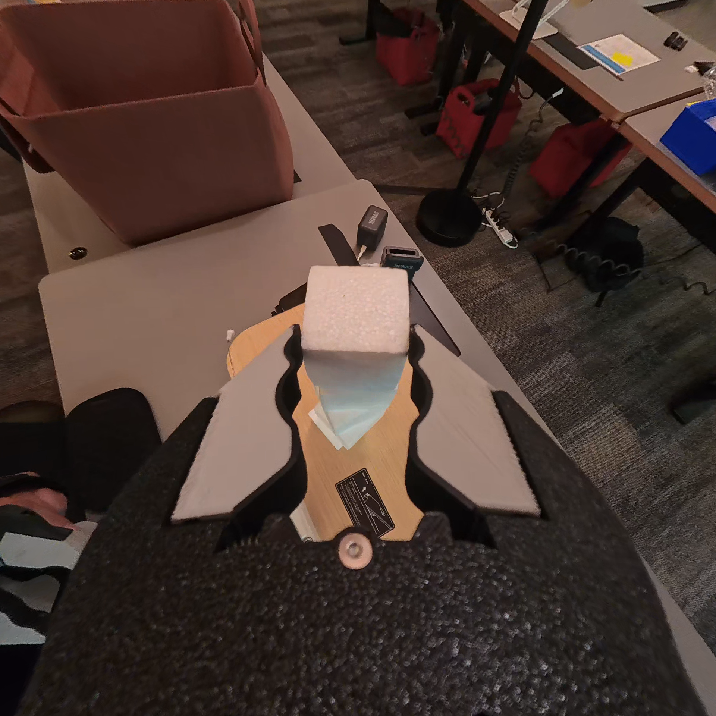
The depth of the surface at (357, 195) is 75.8 cm.
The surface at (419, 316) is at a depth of 64.2 cm.
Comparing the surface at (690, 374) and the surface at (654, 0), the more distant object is the surface at (654, 0).
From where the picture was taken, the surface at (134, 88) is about 67.6 cm away.
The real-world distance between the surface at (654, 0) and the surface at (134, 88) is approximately 521.5 cm.
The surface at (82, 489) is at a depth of 45.8 cm.
